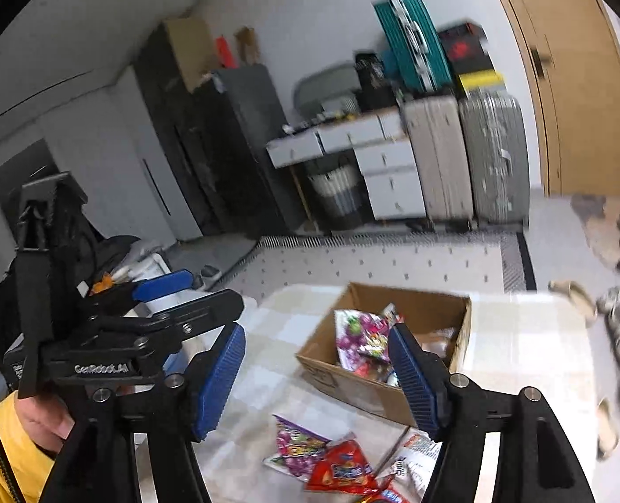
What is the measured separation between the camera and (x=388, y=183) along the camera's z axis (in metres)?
1.693

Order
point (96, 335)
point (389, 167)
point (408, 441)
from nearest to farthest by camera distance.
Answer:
point (96, 335) < point (408, 441) < point (389, 167)

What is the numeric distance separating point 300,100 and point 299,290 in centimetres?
191.4

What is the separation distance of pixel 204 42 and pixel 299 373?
2.997 m

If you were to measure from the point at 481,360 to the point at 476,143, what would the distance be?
4.440 feet

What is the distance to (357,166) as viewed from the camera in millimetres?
1848

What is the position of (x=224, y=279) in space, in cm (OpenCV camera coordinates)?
(-70.0, 22.8, 212.0)

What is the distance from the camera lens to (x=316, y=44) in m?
1.729

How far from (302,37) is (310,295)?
2.172 meters

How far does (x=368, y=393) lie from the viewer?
0.312 meters

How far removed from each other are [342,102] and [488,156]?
1.114 m

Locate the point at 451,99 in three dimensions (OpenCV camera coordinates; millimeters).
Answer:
(783, -858, 1182)

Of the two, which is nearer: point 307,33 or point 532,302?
point 532,302

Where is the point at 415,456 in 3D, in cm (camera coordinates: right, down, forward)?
(12.1, 23.5, 22.7)

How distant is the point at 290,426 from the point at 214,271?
2.063 metres

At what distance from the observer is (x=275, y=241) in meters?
2.393

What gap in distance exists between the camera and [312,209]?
230.9 centimetres

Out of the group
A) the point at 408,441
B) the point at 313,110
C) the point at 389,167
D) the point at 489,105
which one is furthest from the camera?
the point at 313,110

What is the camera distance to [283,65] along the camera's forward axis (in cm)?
195.9

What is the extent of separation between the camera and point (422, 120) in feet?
4.355

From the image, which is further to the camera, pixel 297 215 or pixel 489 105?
pixel 297 215

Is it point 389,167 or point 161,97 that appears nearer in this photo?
point 389,167

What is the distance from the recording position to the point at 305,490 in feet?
0.853
